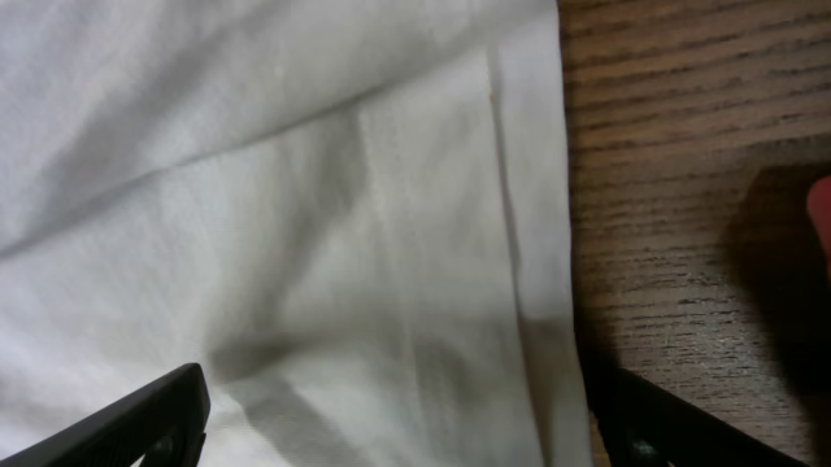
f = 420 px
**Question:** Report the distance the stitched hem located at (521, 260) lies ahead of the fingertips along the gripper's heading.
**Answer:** 8 mm

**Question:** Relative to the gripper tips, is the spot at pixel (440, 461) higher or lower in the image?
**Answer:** Lower

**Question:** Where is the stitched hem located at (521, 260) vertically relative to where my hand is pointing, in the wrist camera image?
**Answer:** Up 28 mm

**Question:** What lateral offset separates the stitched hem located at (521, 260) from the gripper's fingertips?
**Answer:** Right 24 mm

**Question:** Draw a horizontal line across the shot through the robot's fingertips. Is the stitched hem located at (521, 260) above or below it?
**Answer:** Above

